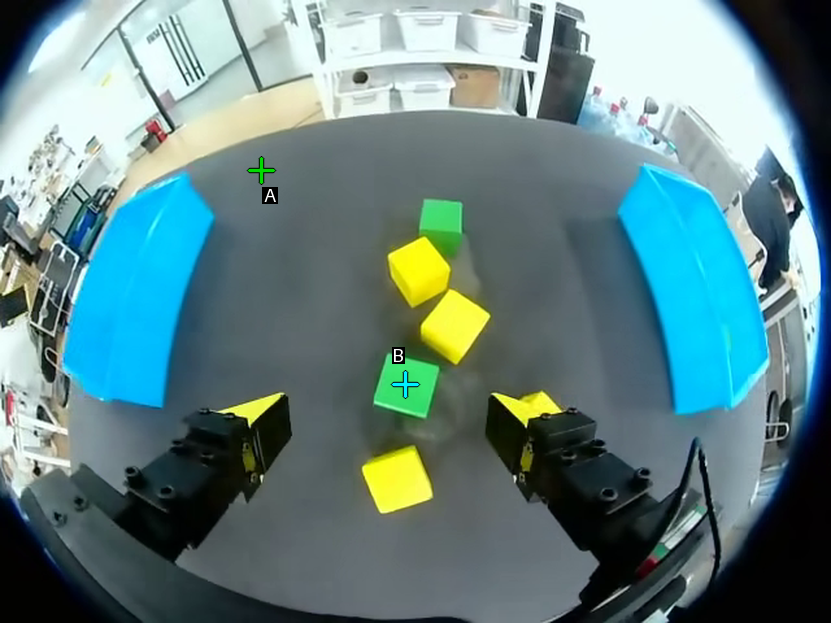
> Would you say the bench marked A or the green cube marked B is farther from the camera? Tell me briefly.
The bench, it's more distant.
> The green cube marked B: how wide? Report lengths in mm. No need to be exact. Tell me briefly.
29 mm or so.
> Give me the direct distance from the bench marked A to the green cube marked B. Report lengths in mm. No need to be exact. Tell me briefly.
Approximately 303 mm.
